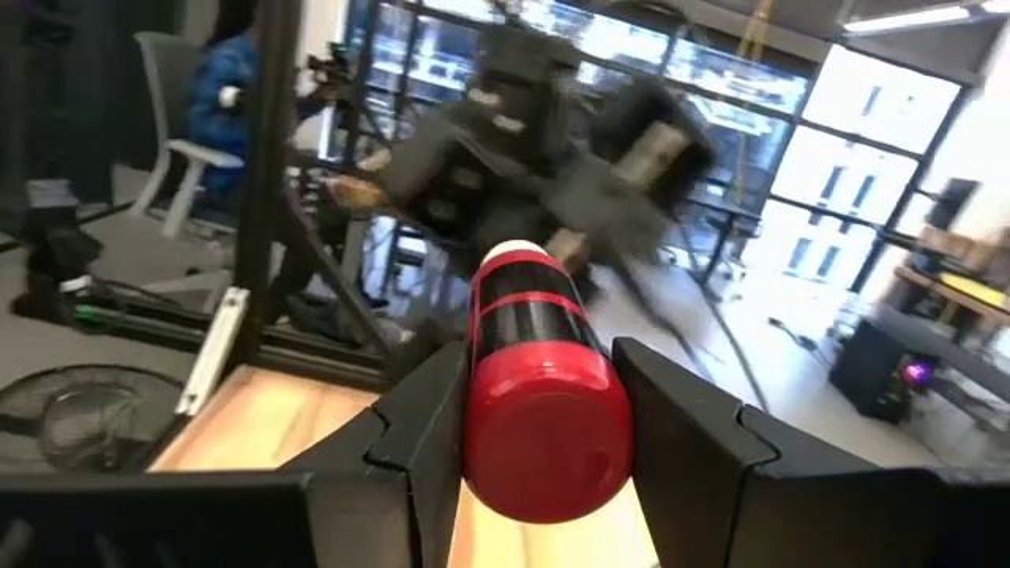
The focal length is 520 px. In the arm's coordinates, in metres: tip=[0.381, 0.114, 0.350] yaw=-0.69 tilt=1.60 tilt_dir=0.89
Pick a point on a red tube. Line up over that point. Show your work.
Red tube: at (548, 409)
Going straight down, the gripper lands at: (552, 367)
Offset right in the picture ≈ -0.003 m
Offset up in the picture ≈ -0.020 m
Picture right, in the arm's axes = (cos(yaw), sin(yaw)) = (cos(-0.69), sin(-0.69)) = (0.771, -0.637)
Picture up, in the arm's axes = (-sin(yaw), cos(yaw)) = (0.637, 0.771)
Move = offset right · picture right + offset up · picture up = -0.003 · (0.771, -0.637) + (-0.020) · (0.637, 0.771) = (-0.015, -0.014) m
Target = tip + move = (0.381, 0.114) + (-0.015, -0.014) = (0.366, 0.100) m
Distance to move = √((-0.015)² + (-0.014)²) = 0.021 m
Lined up already (within 0.02 m)? 0.021 ≥ 0.02, so no
